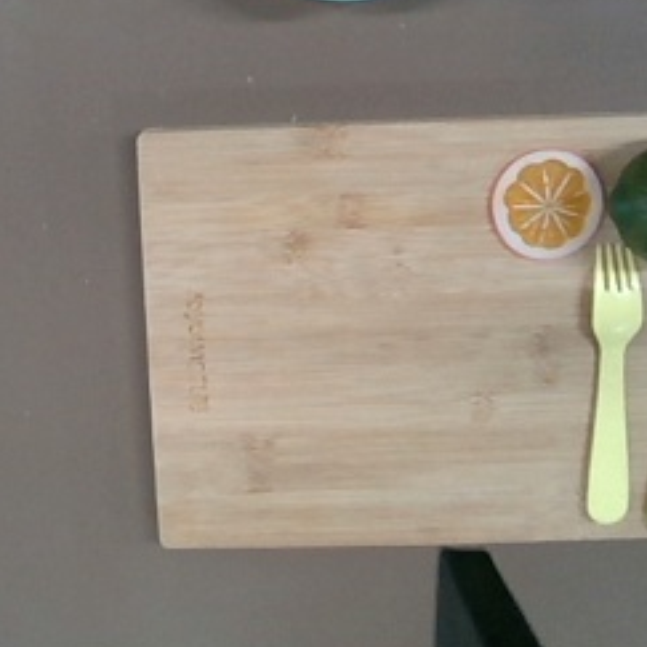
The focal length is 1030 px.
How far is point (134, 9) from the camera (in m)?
0.539
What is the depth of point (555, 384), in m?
0.560
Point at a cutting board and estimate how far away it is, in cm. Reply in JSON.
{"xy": [374, 379], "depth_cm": 56.3}
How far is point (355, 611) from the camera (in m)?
0.603
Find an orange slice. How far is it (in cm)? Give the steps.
Location: (544, 201)
Endpoints: (491, 205), (603, 205)
Span in pixels = 603 - 491 = 112 px
Actual span: about 5.8 cm
Depth = focal length * actual span / span in pixels = 1030 * 5.8 / 112 = 53.3 cm
